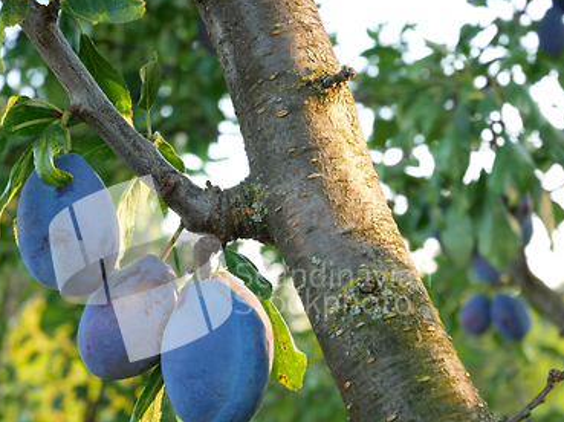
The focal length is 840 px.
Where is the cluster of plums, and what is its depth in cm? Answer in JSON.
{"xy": [147, 306], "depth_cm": 28.6}
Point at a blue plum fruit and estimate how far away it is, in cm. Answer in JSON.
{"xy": [214, 358], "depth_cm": 27.4}
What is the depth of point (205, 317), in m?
0.28
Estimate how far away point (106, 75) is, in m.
0.32
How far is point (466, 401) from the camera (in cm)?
23.7
